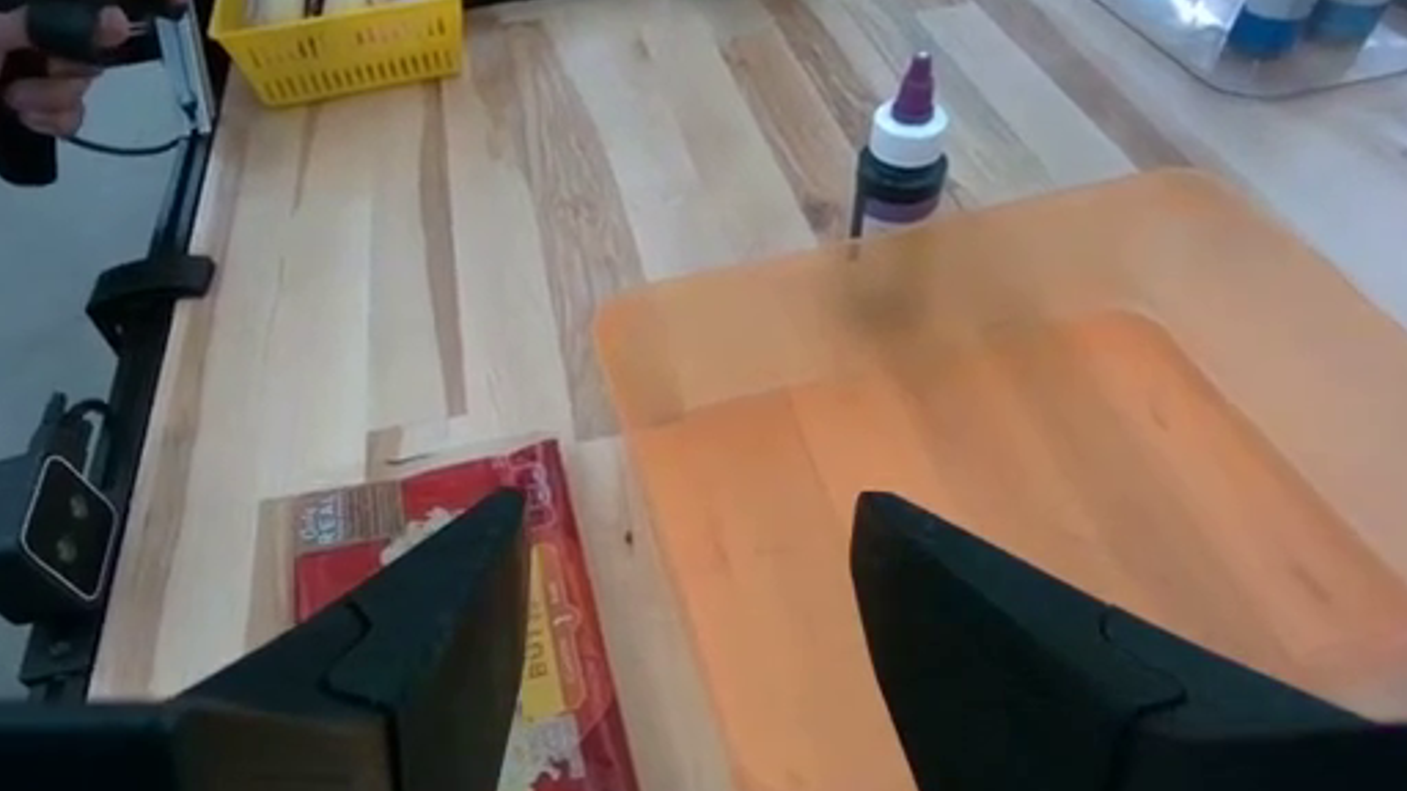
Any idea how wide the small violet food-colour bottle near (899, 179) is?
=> about 2.7 cm
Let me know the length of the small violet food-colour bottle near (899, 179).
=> about 6.7 cm
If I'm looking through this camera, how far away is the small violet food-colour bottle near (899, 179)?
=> about 34.7 cm
